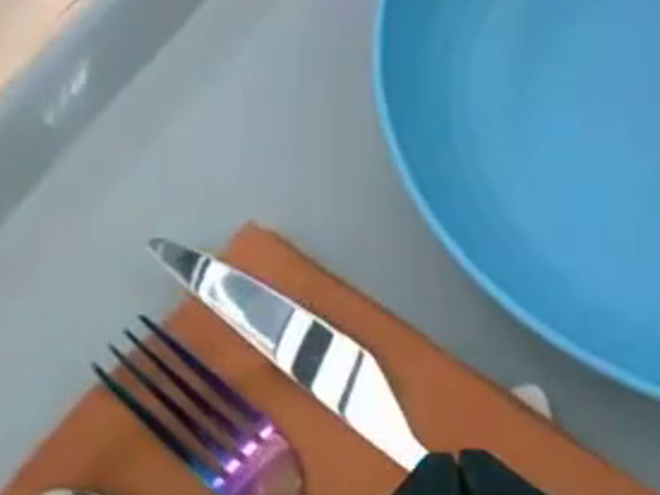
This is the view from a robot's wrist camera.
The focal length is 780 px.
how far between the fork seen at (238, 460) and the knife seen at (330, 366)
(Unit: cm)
~3.6 centimeters.
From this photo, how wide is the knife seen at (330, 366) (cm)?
~1.8 centimeters.
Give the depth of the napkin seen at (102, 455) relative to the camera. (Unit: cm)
~22.6 centimeters.
